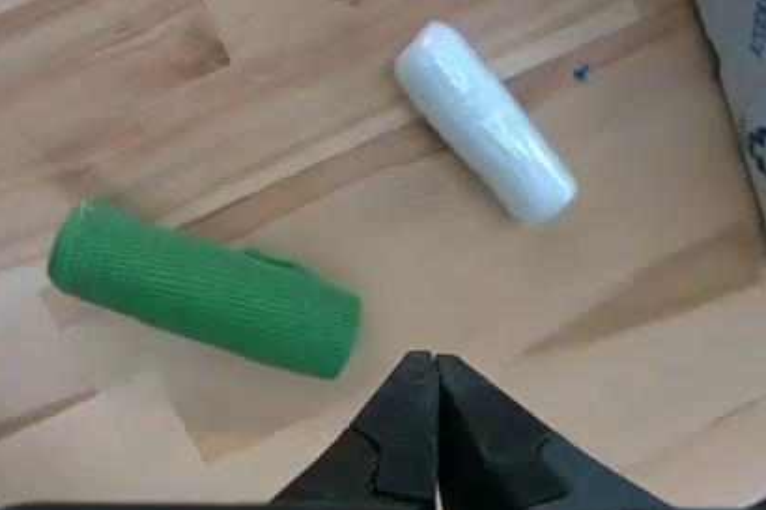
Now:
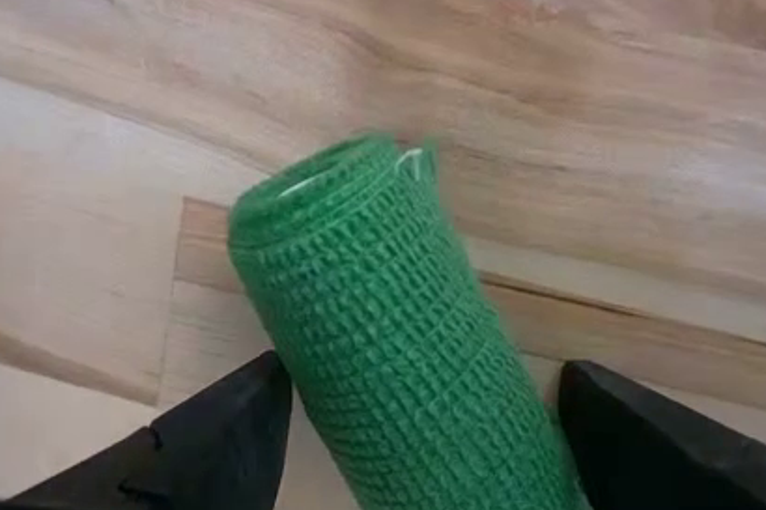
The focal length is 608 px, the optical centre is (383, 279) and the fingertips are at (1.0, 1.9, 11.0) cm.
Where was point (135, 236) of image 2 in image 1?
[28, 326]
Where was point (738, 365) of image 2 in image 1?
[309, 181]
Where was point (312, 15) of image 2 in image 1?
[34, 181]
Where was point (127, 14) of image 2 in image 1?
out of view
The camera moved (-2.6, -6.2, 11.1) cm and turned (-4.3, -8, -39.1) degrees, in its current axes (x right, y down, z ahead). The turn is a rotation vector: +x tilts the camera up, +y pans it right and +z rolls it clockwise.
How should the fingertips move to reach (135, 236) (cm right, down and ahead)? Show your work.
Same point in image 1: (28, 326)
Lens distortion: small
With the camera's turn undone = (28, 326) rotated by (4.3, 8, 39.1) degrees = (186, 87)
Parallax in y = 87 − 236 = -149 px
Pixels from centre = 87 − 279 = -192 px
Depth = (focal length × move down − pixels from centre × move ahead) / parallax = (608 × (-6.2) − (-192) × 11.1) / (-149) = (-3769.6 − (-2131.2)) / (-149) = -1638.4 / (-149) = 11.0 cm
Right of the camera = (x − centre x) × depth / focal length = (135 − 383) × 11.0 / 608 = -4.5 cm
Down from the camera = (y − centre y) × depth / focal length = (236 − 279) × 11.0 / 608 = -0.8 cm
From the fingertips = (right, down, depth) − fingertips = (-4.5, -0.8, 11.0) − (1.0, 1.9, 11.0) = (-5.5, -2.7, 0.0) cm
Between the fingers? no
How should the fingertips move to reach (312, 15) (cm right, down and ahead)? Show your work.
Same point in image 1: (34, 181)
Lens distortion: small, but the point shifts too little to triangulate reliably
Depth by eye ≈ 9.2 cm
Right of the camera = (x − centre x) × depth / focal length = (312 − 383) × 9.2 / 608 = -1.1 cm
Down from the camera = (y − centre y) × depth / focal length = (15 − 279) × 9.2 / 608 = -4.0 cm
From the fingertips = (right, down, depth) − fingertips = (-1.1, -4.0, 9.2) − (1.0, 1.9, 11.0) = (-2.1, -5.9, -1.8) cm
Between the fingers? no
